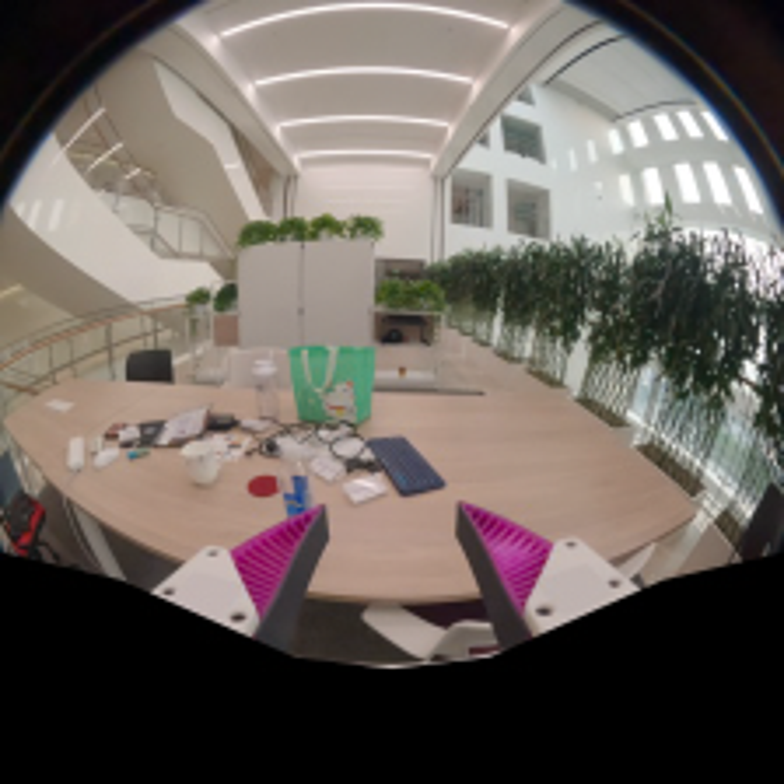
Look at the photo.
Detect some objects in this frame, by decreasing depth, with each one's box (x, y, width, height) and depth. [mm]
green potted plant: [214, 284, 24, 31]; 3316 mm
green potted plant: [374, 276, 70, 36]; 3296 mm
green potted plant: [186, 287, 24, 28]; 3251 mm
white cabinet: [238, 238, 136, 108]; 3131 mm
green potted plant: [346, 214, 39, 28]; 3074 mm
green potted plant: [308, 214, 35, 28]; 3033 mm
green potted plant: [276, 217, 32, 25]; 2984 mm
green potted plant: [238, 220, 42, 28]; 2915 mm
black chair: [126, 350, 49, 35]; 1647 mm
green tote bag: [290, 346, 84, 78]; 980 mm
clear plastic bottle: [252, 360, 28, 60]; 970 mm
blue keyboard: [368, 438, 76, 59]; 852 mm
red round coaster: [248, 476, 28, 21]; 669 mm
white mug: [178, 441, 42, 45]; 617 mm

